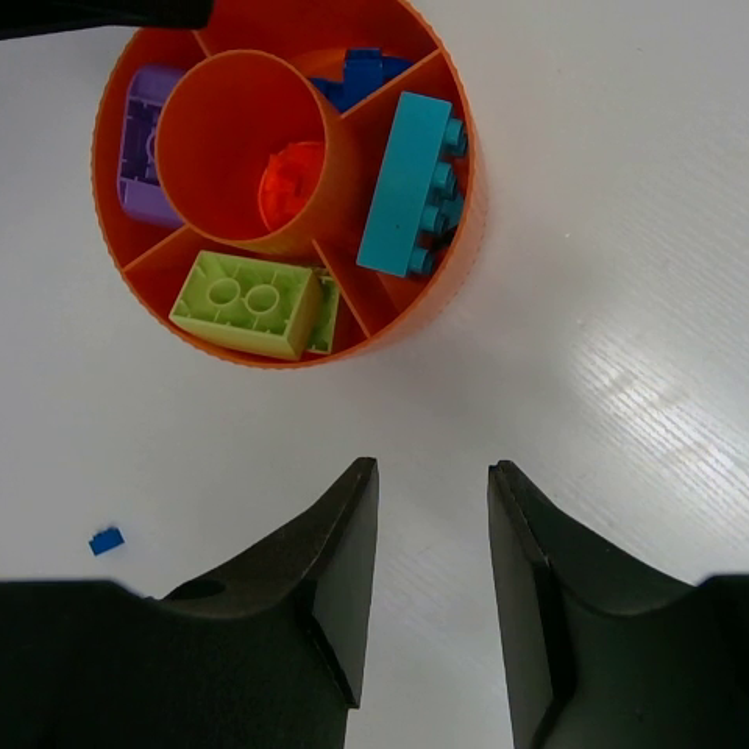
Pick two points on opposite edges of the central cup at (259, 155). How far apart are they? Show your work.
Actual span ≈ 6.6 cm
Edge pixels: (172, 204), (337, 112)
Span in pixels = √((337 − 172)² + (204 − 112)²) = 189 px
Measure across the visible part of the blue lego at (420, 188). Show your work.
Actual span ≈ 6.3 cm
Edge pixels: (398, 275), (444, 101)
Span in pixels = √((444 − 398)² + (275 − 101)²) = 180 px
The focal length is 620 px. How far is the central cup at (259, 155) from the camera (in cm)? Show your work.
Distance from the camera = focal length × actual span ÷ span in pixels = 620 × 6.6 ÷ 189 = 21.7 cm
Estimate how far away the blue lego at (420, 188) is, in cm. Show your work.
Distance from the camera = focal length × actual span ÷ span in pixels = 620 × 6.3 ÷ 180 = 21.7 cm
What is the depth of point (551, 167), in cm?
29.7
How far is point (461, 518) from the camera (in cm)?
31.8
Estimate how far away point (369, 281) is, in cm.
24.3
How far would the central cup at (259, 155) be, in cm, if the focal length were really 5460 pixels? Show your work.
Distance from the camera = focal length × actual span ÷ span in pixels = 5460 × 6.6 ÷ 189 = 190.7 cm
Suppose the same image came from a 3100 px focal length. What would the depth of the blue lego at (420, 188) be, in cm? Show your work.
Distance from the camera = focal length × actual span ÷ span in pixels = 3100 × 6.3 ÷ 180 = 108.5 cm
